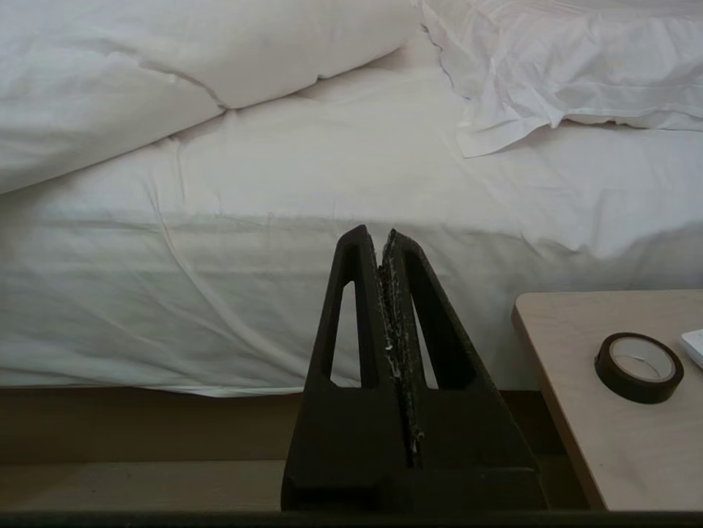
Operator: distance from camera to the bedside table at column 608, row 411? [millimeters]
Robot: ~340 mm.
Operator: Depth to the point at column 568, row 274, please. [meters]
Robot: ~0.458 m.
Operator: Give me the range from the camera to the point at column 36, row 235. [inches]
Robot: ~18.1 in.
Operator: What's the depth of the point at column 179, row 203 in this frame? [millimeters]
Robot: ~459 mm.
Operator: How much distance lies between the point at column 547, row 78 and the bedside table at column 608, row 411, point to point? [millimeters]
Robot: ~335 mm.
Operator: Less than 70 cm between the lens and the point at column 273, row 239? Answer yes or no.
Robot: Yes.
